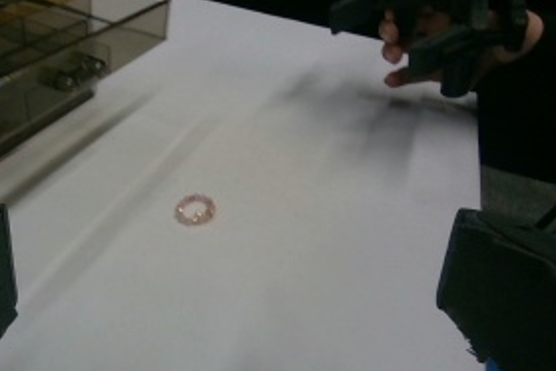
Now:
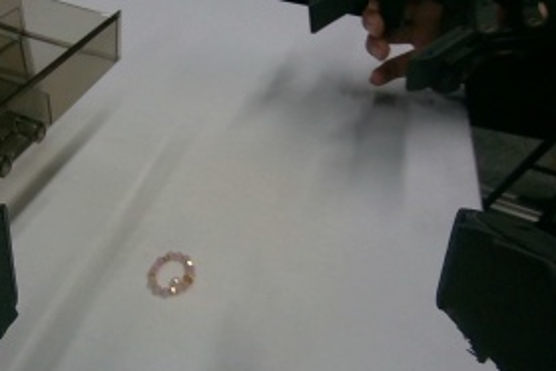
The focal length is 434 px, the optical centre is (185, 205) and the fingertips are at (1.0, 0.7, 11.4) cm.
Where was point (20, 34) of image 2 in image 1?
[87, 17]
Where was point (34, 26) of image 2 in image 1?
[98, 11]
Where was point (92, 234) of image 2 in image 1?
[130, 177]
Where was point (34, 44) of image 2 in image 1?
[97, 23]
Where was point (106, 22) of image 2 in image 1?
[157, 4]
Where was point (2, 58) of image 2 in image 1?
[72, 29]
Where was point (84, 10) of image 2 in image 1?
out of view
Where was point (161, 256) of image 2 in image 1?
[188, 195]
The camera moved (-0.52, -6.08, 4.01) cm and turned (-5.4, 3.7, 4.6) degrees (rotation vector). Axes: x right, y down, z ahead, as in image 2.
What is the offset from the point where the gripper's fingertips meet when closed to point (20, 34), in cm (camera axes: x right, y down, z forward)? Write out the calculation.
In image 1: (87, 17)
Lens distortion: small
Without the rotation = (87, 17) rotated by (5.4, -3.7, -4.6) degrees = (34, -27)
Disparity in y = -27 - 34 = -61 px
Pixels from centre = -27 - 205 = -232 px
Depth = (focal length * move down - pixels from centre * move ahead) / disparity = (434 * (-6.08) - (-232) * 4.01) / (-61) = (-2638.72 - (-930.32)) / (-61) = -1708.4 / (-61) = 28.0 cm
Right of the camera = (x - centre x) * depth / focal length = (20 - 185) * 28.0 / 434 = -10.6 cm
Down from the camera = (y - centre y) * depth / focal length = (34 - 205) * 28.0 / 434 = -11.0 cm
Offset = (right, down, depth) - fingertips = (-10.6, -11.0, 28.0) - (1.0, 0.7, 11.4) = (-11.6, -11.7, 16.6) cm
Would the fingertips close on that exact spot? no
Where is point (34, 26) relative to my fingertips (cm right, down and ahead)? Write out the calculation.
In image 1: (98, 11)
Lens distortion: small
Without the rotation = (98, 11) rotated by (5.4, -3.7, -4.6) degrees = (45, -35)
Disparity in y = -35 - 26 = -61 px
Pixels from centre = -35 - 205 = -240 px
Depth = (focal length * move down - pixels from centre * move ahead) / disparity = (434 * (-6.08) - (-240) * 4.01) / (-61) = (-2638.72 - (-962.4)) / (-61) = -1676.32 / (-61) = 27.5 cm
Right of the camera = (x - centre x) * depth / focal length = (34 - 185) * 27.5 / 434 = -9.6 cm
Down from the camera = (y - centre y) * depth / focal length = (26 - 205) * 27.5 / 434 = -11.3 cm
Offset = (right, down, depth) - fingertips = (-9.6, -11.3, 27.5) - (1.0, 0.7, 11.4) = (-10.6, -12.0, 16.1) cm
Would the fingertips close on that exact spot? no
